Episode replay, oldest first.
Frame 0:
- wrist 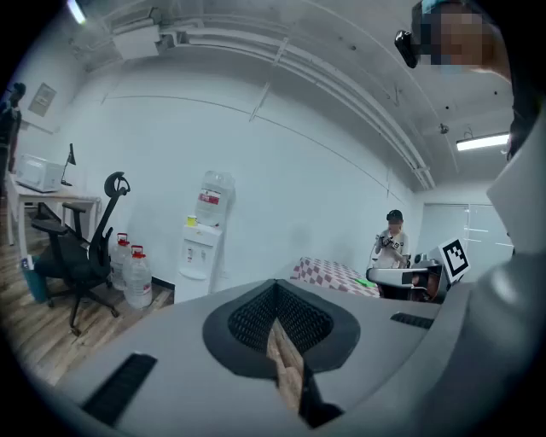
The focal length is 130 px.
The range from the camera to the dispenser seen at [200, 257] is 95 centimetres.
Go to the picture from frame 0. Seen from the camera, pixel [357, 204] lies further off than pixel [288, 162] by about 30 centimetres.
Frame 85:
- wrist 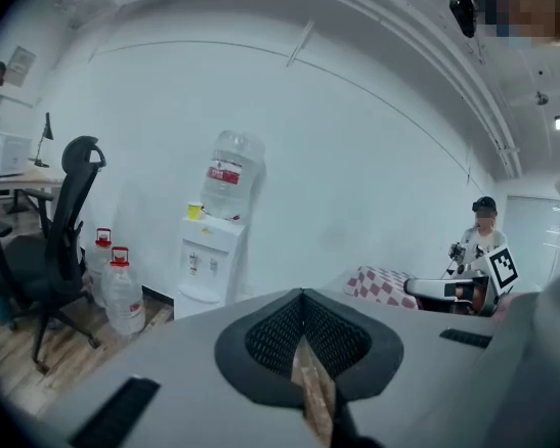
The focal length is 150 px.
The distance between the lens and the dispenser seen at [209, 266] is 78 centimetres.
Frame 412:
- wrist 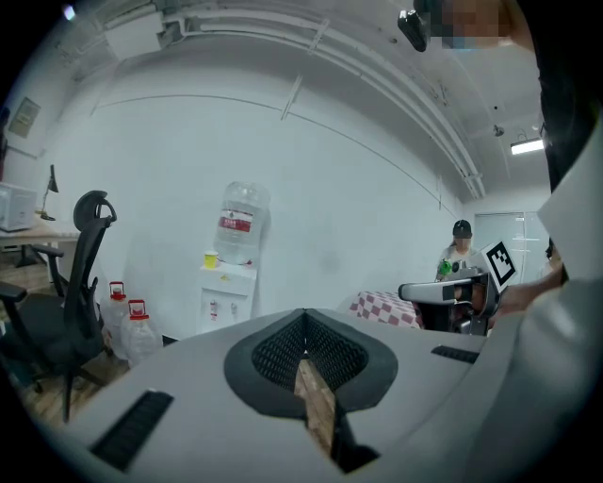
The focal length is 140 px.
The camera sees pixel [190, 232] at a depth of 83 centimetres.
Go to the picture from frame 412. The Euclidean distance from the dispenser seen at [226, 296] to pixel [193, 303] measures 46 centimetres.
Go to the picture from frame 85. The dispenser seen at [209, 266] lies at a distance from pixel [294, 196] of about 65 centimetres.
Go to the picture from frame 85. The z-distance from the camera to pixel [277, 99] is 89 centimetres.
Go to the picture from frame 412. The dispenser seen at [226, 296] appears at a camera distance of 68 centimetres.
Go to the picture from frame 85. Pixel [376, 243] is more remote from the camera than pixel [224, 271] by 33 centimetres.
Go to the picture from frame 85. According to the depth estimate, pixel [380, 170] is 100 centimetres from the camera.
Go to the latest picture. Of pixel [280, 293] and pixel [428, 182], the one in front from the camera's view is pixel [280, 293].
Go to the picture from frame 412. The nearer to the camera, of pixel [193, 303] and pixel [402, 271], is pixel [193, 303].
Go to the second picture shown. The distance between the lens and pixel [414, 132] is 97 centimetres.
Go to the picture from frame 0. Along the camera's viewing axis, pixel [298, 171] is 139 centimetres out.
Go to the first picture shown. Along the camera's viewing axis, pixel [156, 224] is 105 centimetres out.
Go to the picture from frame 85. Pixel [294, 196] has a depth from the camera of 100 centimetres.
